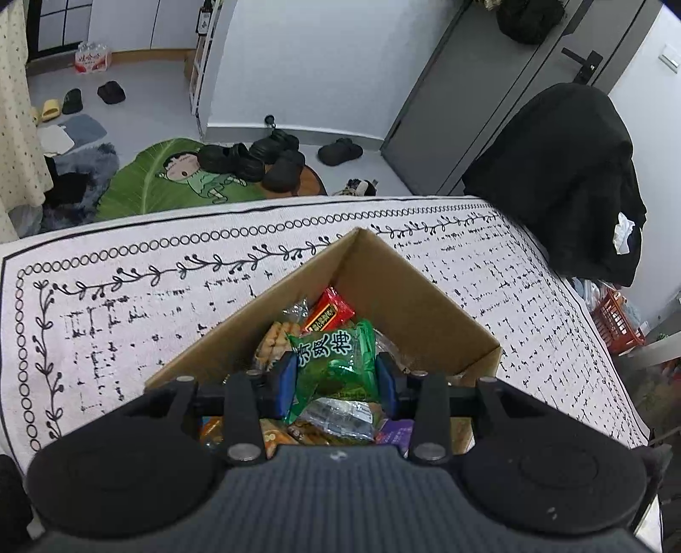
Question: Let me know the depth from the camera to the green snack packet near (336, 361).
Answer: About 13.4 cm

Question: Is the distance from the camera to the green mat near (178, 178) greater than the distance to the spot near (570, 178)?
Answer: Yes

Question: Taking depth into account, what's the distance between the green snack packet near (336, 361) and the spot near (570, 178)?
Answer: About 56.3 cm

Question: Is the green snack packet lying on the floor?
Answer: No, it's held in the gripper over the box.

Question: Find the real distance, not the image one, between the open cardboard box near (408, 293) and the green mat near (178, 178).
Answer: About 99.3 cm

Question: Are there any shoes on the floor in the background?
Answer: Yes, several dark ones.

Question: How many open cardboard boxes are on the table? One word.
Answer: One

